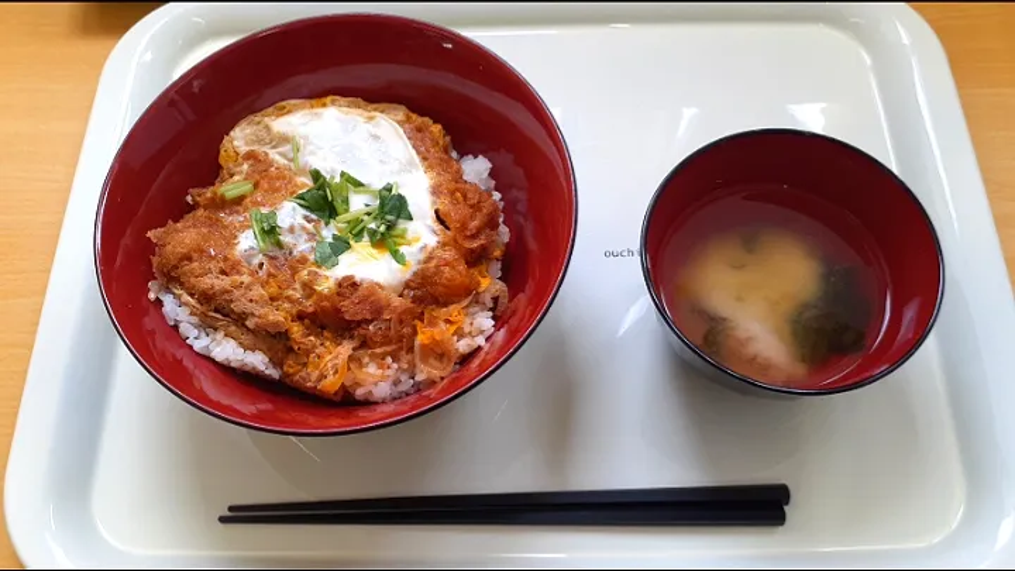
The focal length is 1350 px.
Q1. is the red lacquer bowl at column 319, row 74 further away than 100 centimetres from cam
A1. Nope

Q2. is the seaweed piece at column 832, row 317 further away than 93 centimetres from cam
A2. Nope

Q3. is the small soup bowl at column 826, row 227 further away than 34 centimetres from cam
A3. Yep

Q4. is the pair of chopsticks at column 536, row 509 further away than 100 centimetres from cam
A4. Nope

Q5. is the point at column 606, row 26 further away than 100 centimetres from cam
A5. Nope

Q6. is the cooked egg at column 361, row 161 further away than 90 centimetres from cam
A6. Nope

